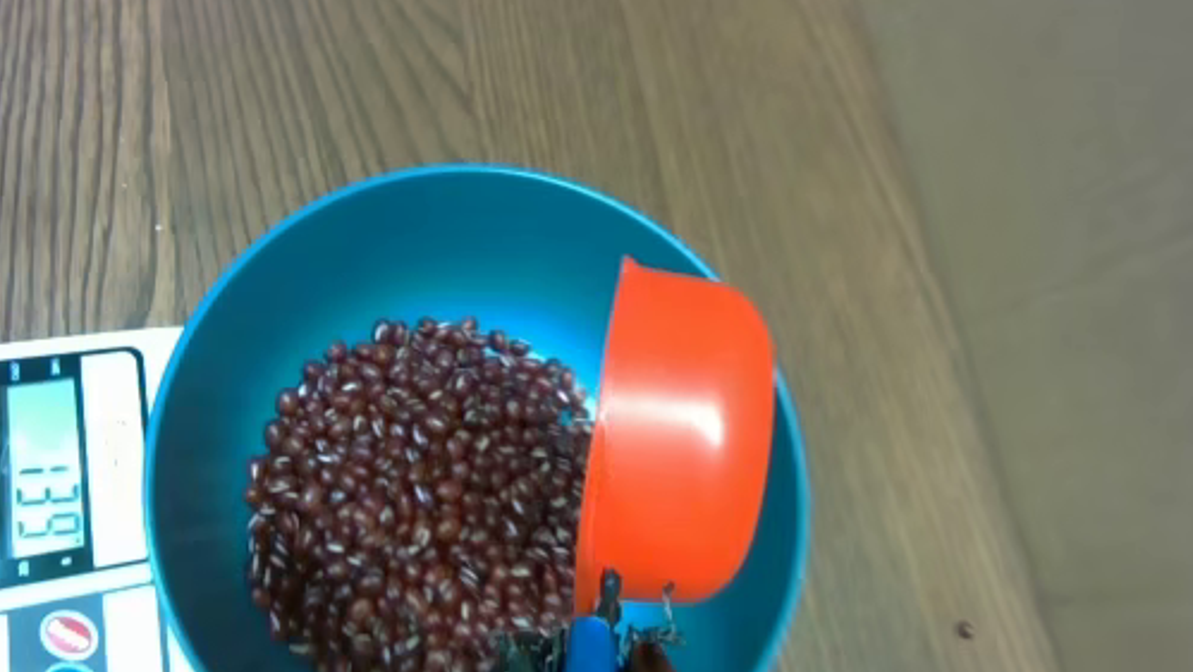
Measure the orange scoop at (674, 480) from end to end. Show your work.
True span: about 5.5 cm
Opposite edges: (656, 598), (706, 279)
Apparent span = sqrt((706 - 656)^2 + (598 - 279)^2) = 323 px
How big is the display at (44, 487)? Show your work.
True span: about 5.1 cm
Opposite edges: (43, 384), (45, 551)
Apparent span = sqrt((45 - 43)^2 + (551 - 384)^2) = 167 px
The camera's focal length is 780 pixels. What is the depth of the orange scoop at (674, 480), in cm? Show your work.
Distance from the camera = focal length * true span / apparent span = 780 * 5.5 / 323 = 13.3 cm
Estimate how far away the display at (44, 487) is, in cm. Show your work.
Distance from the camera = focal length * true span / apparent span = 780 * 5.1 / 167 = 23.8 cm
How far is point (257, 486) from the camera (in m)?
0.215
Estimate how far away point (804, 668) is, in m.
0.322
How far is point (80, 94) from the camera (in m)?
0.281
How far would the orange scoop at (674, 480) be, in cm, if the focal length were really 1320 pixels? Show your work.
Distance from the camera = focal length * true span / apparent span = 1320 * 5.5 / 323 = 22.5 cm
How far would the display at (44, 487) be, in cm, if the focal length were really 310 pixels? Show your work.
Distance from the camera = focal length * true span / apparent span = 310 * 5.1 / 167 = 9.5 cm
